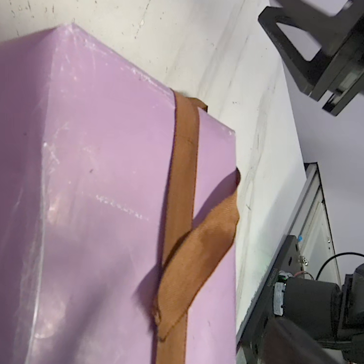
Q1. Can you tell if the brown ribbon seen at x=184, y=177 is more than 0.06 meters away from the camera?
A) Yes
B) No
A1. A

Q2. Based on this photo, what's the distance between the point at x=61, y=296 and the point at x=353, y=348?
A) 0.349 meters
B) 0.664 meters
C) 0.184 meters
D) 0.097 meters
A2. A

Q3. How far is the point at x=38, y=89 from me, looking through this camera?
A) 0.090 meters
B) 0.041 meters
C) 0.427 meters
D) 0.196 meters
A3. A

